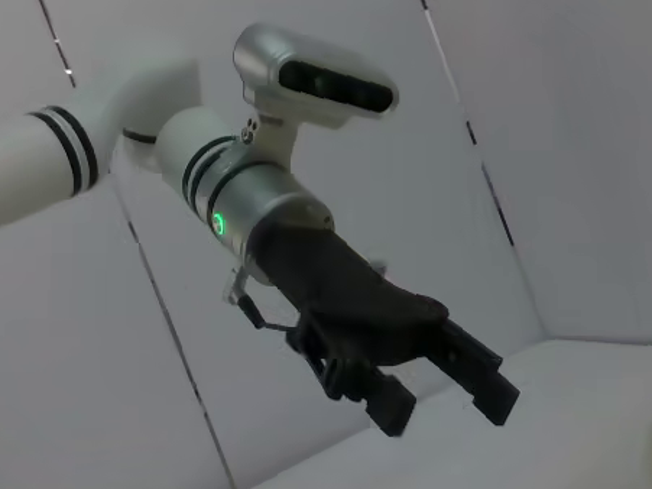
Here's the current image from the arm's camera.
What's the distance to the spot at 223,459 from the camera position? Approximately 37.1 in.
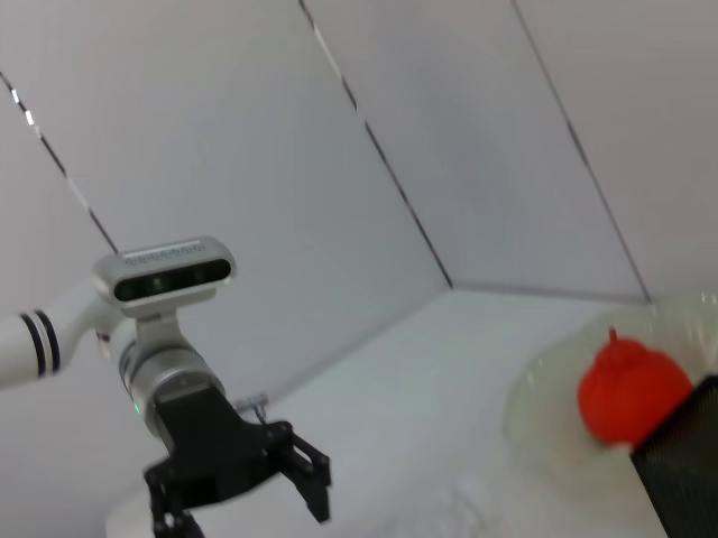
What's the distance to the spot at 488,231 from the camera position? Approximately 35.3 in.
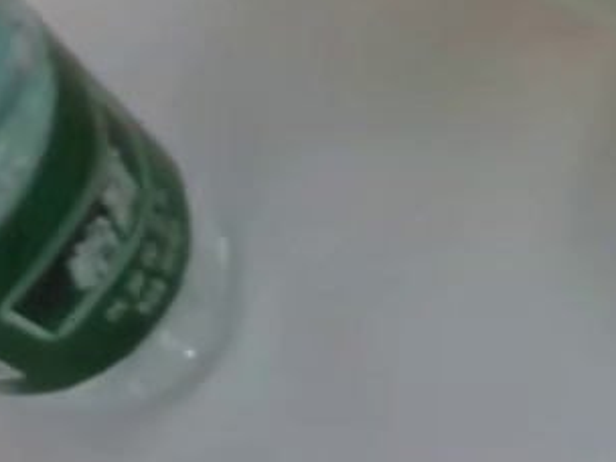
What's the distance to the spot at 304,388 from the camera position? Approximately 9.9 in.
